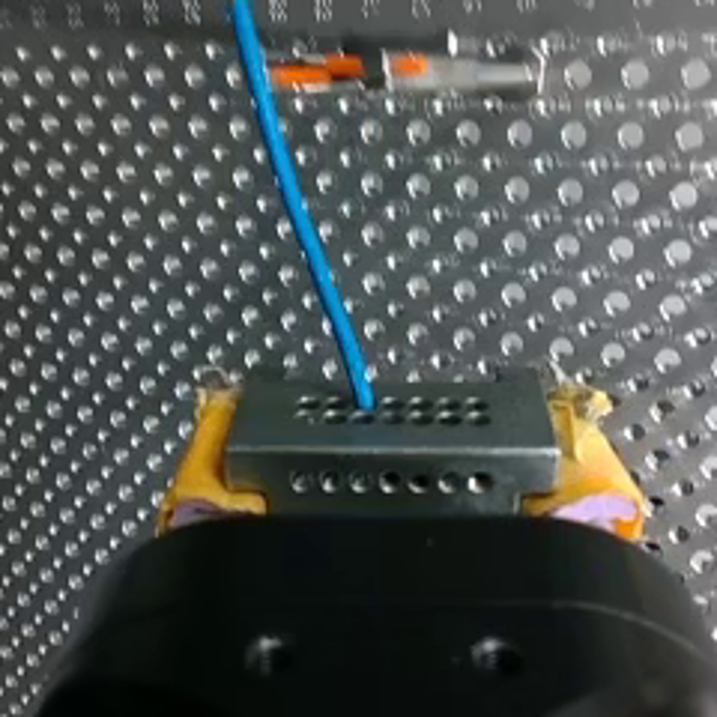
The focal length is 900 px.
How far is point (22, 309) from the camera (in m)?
0.457
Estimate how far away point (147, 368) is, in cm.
43.6
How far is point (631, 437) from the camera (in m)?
0.353
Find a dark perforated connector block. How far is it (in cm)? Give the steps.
Pixel: (446, 455)
Endpoints: (227, 448), (553, 441)
Size in the image = √((553 − 227)² + (448 − 441)²) = 326 px
True size ≈ 4.1 cm
Depth = focal length × true size ÷ size in the image = 900 × 4.1 ÷ 326 = 11.3 cm
